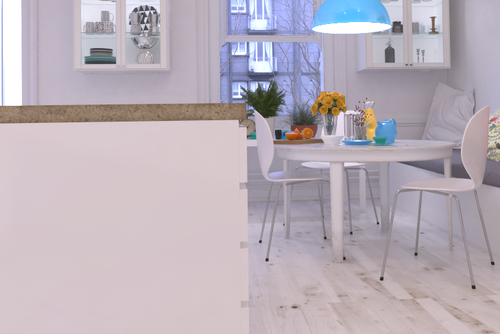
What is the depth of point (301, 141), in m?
3.97
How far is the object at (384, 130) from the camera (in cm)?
389.9
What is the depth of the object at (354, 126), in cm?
407.0
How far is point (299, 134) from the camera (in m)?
3.97
